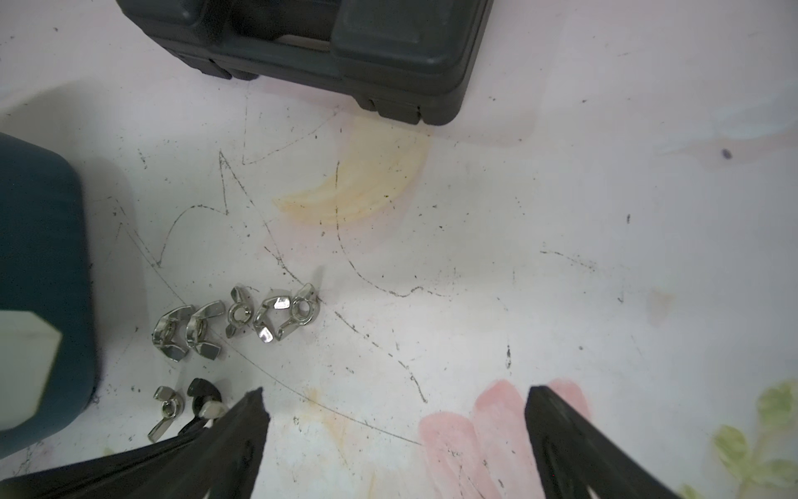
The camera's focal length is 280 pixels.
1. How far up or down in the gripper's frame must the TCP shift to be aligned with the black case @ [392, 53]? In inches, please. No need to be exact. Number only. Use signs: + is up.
4
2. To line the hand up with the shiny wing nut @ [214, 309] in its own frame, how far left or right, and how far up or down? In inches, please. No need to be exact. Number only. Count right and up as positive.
[-5, -2]
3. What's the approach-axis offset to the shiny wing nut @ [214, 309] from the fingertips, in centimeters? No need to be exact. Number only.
10
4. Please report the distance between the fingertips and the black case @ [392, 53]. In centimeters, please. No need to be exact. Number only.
14
